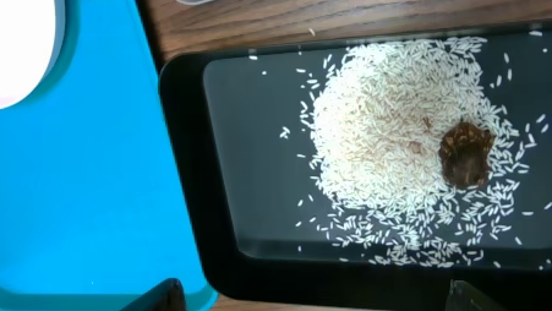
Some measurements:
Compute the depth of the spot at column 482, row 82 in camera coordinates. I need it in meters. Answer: roughly 0.232 m
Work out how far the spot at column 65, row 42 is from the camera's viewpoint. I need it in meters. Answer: roughly 0.316 m
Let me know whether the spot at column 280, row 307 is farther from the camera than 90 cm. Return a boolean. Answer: false
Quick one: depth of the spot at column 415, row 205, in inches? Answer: roughly 10.8 in
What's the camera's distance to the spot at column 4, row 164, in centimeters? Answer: roughly 38.4 cm
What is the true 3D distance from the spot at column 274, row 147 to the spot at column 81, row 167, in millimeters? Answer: roughly 179 mm
